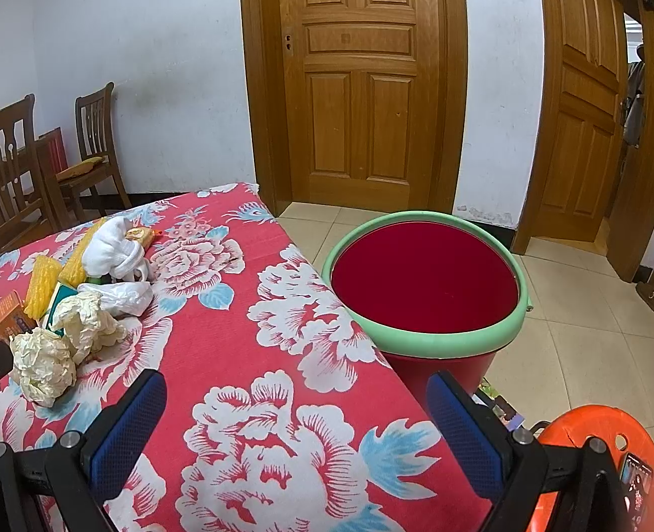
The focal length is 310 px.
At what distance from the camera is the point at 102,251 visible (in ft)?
0.747

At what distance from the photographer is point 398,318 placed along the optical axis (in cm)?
51.4

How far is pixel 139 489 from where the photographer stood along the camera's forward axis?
117mm

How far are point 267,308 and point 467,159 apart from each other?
50.53 inches

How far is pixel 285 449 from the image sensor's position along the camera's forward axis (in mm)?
151

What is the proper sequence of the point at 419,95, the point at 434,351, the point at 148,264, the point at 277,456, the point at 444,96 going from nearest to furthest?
1. the point at 277,456
2. the point at 434,351
3. the point at 148,264
4. the point at 444,96
5. the point at 419,95

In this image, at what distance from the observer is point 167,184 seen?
1.678 m

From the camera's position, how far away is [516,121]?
104.7cm

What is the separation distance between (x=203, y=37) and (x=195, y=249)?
1.447 metres

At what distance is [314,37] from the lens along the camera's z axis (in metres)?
1.234

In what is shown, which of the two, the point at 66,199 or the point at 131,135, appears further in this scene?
the point at 131,135

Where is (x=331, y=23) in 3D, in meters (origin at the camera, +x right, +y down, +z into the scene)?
(0.055, -1.194, 1.174)

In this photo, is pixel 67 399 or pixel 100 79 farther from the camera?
pixel 100 79

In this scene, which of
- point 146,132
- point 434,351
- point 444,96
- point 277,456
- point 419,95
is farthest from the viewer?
point 146,132

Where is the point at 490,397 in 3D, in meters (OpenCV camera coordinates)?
(0.291, 0.222, 0.449)

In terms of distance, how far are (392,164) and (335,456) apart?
61.29 inches

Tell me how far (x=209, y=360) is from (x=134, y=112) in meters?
1.894

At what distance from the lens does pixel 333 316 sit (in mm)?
244

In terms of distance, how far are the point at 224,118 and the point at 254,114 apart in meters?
0.181

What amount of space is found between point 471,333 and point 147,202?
6.829 ft

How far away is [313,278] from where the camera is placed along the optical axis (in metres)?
0.283

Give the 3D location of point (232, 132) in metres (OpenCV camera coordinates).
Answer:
(-0.469, -0.690, 1.422)

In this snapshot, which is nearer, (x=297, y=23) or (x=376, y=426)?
(x=376, y=426)
